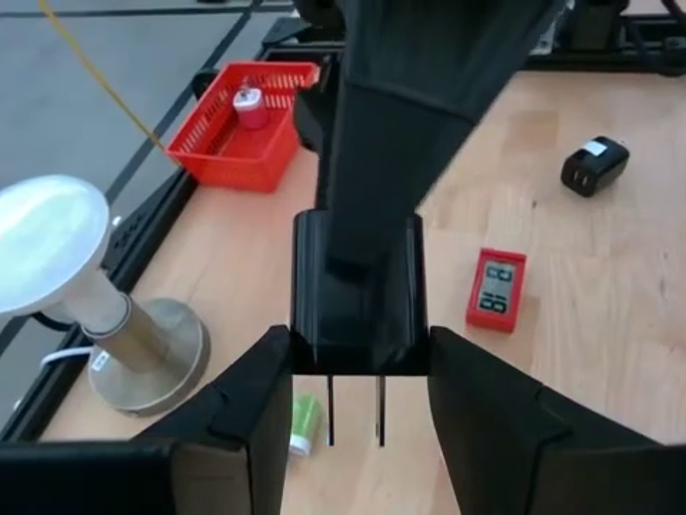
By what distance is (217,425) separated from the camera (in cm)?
6.1

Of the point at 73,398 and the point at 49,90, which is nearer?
the point at 73,398

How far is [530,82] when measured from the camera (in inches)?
19.74

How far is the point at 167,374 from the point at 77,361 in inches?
3.69

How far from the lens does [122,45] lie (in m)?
2.599

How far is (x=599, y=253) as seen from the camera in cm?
37.1

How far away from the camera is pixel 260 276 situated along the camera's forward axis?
0.409 m

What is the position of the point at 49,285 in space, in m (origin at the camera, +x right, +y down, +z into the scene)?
(-0.149, 0.014, 0.224)

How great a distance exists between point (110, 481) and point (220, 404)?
0.107ft

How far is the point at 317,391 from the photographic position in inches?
13.37

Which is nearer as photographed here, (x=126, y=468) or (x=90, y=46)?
(x=126, y=468)

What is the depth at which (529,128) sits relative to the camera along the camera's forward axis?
1.517ft

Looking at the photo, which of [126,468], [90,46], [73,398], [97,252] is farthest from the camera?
[90,46]

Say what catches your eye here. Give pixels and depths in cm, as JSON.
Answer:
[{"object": "black block", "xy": [358, 308], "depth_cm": 10.4}]

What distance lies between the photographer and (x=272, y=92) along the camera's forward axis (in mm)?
529

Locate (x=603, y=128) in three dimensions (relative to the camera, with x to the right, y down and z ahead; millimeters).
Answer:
(243, -121, 446)

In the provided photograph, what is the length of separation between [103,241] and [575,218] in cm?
35.6

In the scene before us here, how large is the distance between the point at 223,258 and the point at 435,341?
1.165ft
